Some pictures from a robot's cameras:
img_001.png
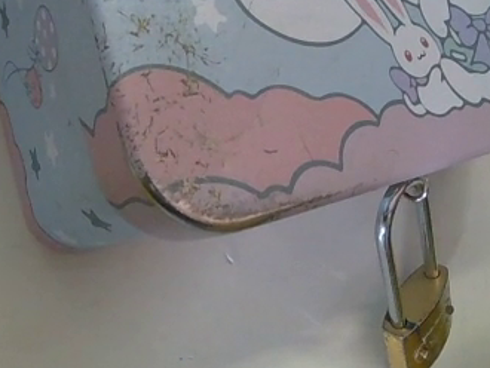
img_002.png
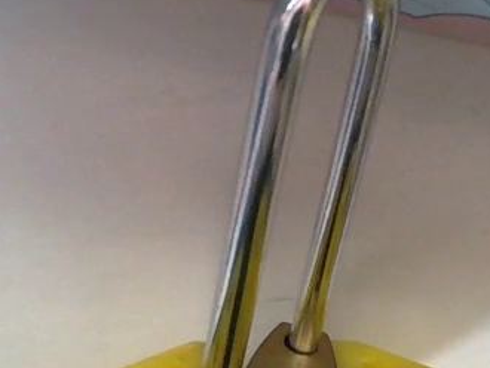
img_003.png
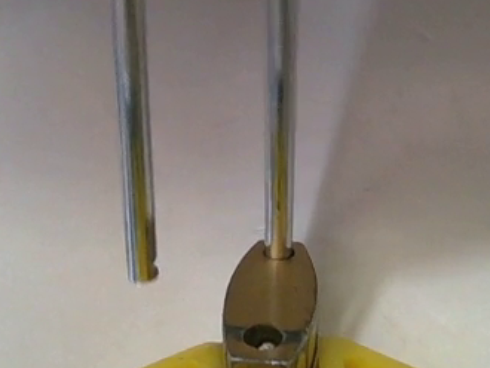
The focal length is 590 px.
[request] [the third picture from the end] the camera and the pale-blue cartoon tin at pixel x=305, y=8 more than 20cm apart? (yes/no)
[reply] No.
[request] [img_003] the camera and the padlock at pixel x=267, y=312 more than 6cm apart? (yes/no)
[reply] Yes.
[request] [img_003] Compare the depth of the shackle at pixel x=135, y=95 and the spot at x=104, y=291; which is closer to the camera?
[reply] The shackle at pixel x=135, y=95, it seems.
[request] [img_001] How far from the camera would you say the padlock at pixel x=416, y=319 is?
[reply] The camera is 17.4cm from the padlock at pixel x=416, y=319.
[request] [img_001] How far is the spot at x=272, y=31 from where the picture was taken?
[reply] 9.4cm or so.
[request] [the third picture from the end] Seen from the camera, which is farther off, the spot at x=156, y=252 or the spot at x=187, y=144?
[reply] Probably the spot at x=156, y=252.
